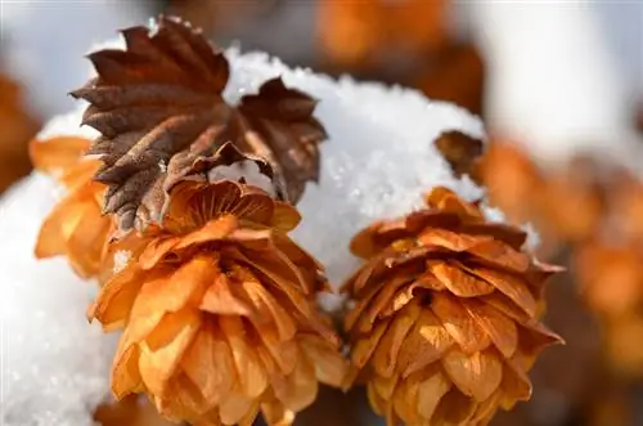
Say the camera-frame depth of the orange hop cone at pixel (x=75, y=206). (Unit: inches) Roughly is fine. Roughly 9 in from the viewpoint.
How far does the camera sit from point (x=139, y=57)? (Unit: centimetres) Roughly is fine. That's 23 cm.
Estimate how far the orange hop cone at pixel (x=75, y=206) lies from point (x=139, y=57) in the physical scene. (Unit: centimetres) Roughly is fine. It comes to 2 cm.
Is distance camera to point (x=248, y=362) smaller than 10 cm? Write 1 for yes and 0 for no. 0
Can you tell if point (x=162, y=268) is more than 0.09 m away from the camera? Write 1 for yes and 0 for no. 1
